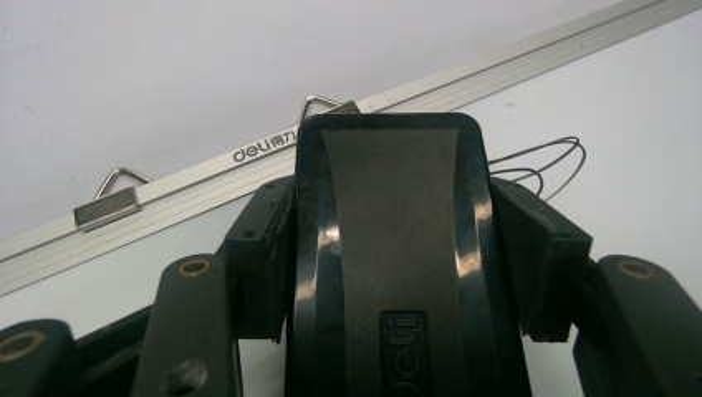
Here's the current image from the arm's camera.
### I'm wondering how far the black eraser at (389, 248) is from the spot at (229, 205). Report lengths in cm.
6.2 cm

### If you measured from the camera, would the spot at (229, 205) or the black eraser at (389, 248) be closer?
The black eraser at (389, 248)

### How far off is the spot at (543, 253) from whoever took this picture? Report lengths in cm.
6.7 cm

